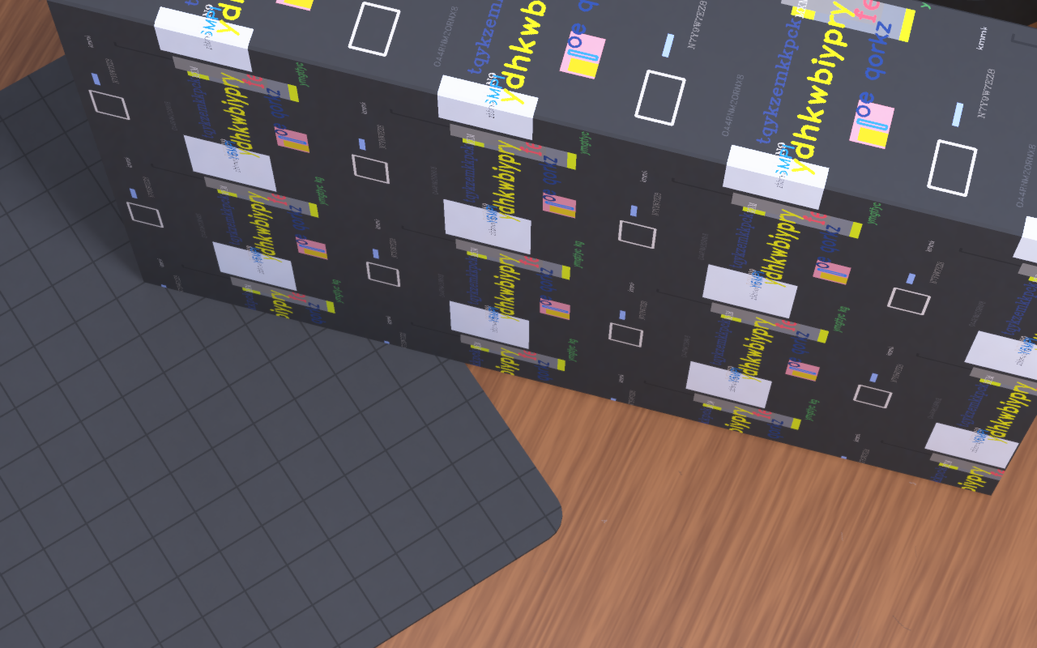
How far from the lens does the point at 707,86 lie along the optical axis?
679 millimetres

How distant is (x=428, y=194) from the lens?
0.74 m

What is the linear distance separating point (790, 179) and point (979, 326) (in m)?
0.09

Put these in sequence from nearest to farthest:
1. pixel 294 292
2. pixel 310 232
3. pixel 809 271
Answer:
pixel 809 271
pixel 310 232
pixel 294 292

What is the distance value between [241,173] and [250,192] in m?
0.01

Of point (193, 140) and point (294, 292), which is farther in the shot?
point (294, 292)

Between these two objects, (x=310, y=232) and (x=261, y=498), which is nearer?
(x=310, y=232)

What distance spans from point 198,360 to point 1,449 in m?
0.07

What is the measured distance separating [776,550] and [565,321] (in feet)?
0.35

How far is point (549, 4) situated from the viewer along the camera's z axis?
27.07 inches

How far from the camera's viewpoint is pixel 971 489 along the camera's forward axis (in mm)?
844

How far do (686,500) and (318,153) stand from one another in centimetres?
19.0

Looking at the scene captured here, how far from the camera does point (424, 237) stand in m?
0.77

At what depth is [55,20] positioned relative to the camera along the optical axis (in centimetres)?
69.9

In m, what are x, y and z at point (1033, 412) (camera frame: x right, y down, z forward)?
(0.153, 0.026, 0.770)

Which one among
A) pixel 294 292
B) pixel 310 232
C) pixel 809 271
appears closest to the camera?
pixel 809 271

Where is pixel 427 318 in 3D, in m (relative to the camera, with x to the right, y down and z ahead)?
(-0.029, -0.002, 0.832)

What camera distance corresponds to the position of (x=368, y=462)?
2.785 feet

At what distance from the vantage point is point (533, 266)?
76.8 centimetres

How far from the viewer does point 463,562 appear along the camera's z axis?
836 mm

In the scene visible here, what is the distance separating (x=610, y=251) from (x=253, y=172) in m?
0.11

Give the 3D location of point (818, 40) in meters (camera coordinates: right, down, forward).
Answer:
(0.079, -0.074, 0.684)
